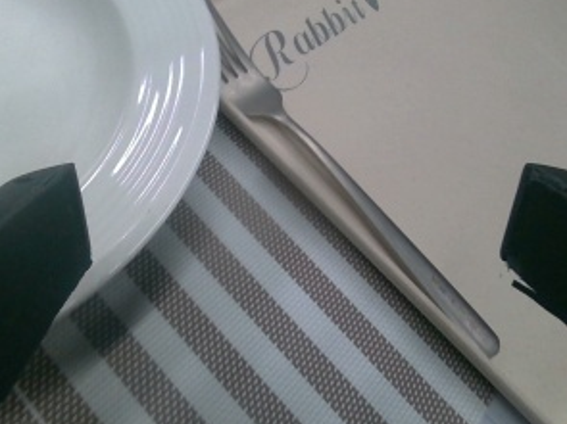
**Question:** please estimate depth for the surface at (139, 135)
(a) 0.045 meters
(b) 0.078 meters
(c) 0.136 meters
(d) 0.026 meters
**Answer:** (c) 0.136 meters

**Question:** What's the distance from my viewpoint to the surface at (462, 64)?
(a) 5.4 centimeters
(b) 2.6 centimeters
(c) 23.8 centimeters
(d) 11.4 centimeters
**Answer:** (c) 23.8 centimeters

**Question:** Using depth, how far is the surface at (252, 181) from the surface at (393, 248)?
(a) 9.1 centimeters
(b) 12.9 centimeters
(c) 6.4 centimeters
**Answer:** (c) 6.4 centimeters

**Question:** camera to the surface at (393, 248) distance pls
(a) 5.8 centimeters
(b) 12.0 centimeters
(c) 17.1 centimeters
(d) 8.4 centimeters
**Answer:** (c) 17.1 centimeters

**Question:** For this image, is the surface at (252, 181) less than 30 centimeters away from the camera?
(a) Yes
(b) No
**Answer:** (a) Yes

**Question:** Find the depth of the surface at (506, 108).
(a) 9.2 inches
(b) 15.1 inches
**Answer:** (a) 9.2 inches

